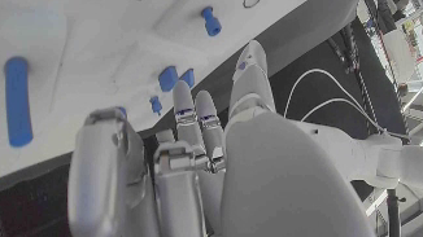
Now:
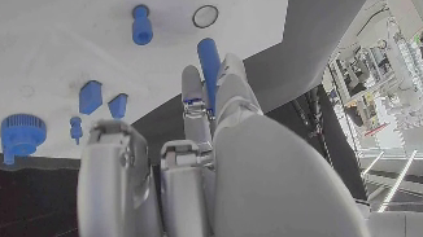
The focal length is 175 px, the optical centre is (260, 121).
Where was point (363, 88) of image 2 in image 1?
[403, 16]
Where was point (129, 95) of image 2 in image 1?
[194, 68]
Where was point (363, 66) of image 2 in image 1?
out of view
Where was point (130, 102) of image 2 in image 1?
[195, 73]
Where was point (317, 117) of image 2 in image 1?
[352, 53]
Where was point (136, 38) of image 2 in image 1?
[211, 34]
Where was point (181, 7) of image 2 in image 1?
out of view
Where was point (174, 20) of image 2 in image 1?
[230, 8]
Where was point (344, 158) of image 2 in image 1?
[383, 93]
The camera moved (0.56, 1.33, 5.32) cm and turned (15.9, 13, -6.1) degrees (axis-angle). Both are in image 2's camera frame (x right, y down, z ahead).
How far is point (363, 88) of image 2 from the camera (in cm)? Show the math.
Same point in image 1: (403, 16)
Lens distortion: too large to triangulate
Estimated depth ≈ 316.3 cm
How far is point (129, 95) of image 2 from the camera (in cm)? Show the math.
Same point in image 1: (194, 68)
Lens distortion: too large to triangulate
Estimated depth ≈ 16.3 cm
